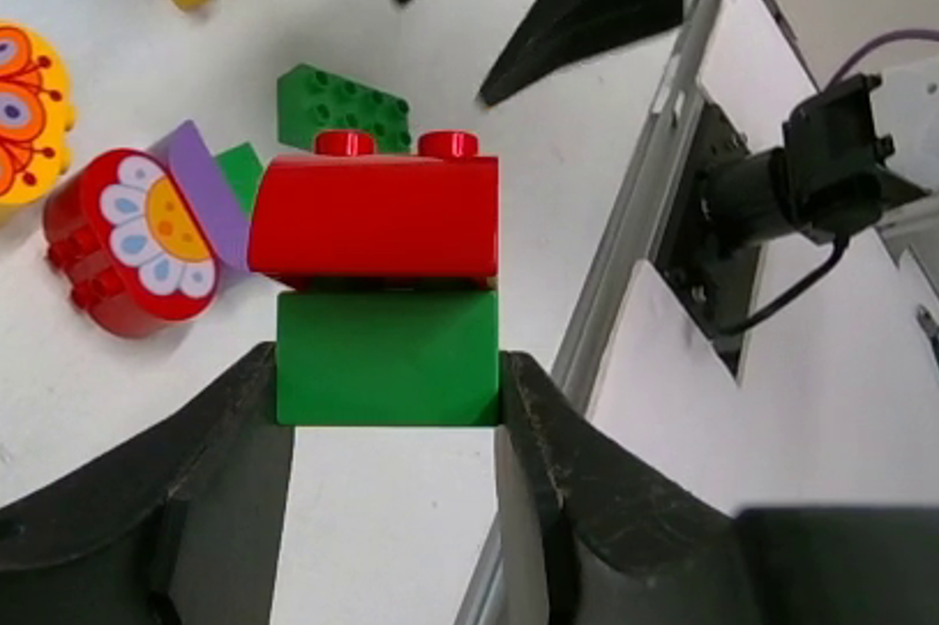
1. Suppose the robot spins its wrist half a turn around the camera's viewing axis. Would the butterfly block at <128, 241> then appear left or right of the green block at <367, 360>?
Right
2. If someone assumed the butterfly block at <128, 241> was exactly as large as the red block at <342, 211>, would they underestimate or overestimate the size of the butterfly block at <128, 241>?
Underestimate
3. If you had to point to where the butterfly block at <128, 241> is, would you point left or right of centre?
Left
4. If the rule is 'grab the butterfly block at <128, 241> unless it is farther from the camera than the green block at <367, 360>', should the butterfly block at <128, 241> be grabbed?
No
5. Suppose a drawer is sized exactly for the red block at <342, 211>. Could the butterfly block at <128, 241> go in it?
No
